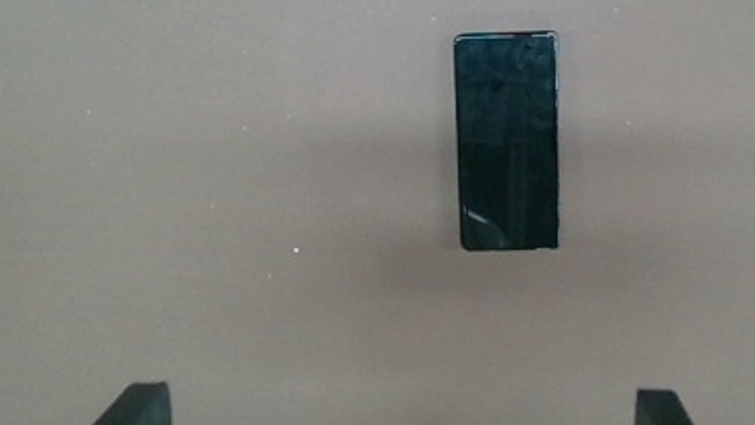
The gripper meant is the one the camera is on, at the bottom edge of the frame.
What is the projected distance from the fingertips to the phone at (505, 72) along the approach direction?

0.399m

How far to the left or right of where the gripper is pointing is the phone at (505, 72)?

0.044m right

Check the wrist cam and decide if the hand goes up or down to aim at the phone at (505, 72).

Up

